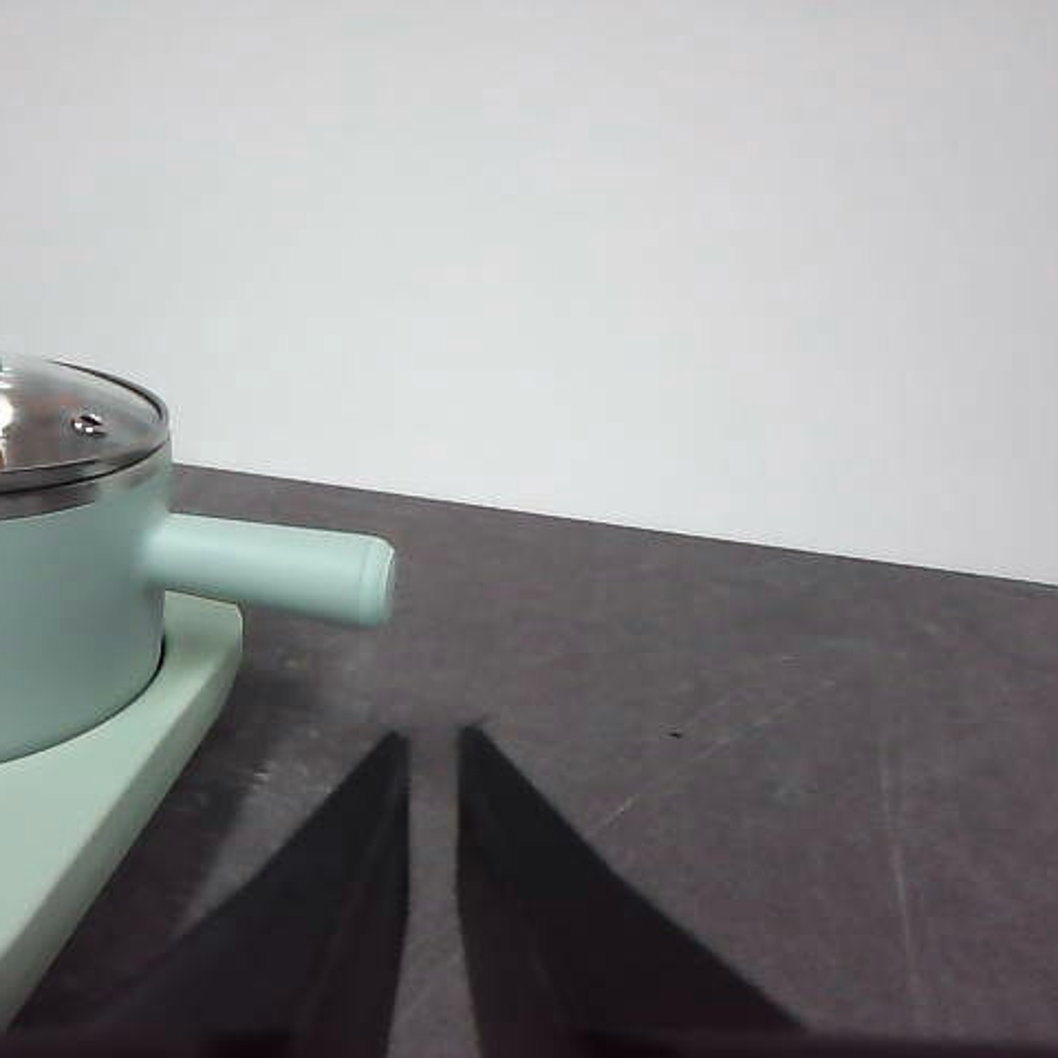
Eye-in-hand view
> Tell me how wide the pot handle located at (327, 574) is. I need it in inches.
1.1 in
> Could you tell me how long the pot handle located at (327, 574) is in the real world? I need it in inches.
3.3 in
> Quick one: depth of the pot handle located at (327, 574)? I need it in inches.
12.6 in
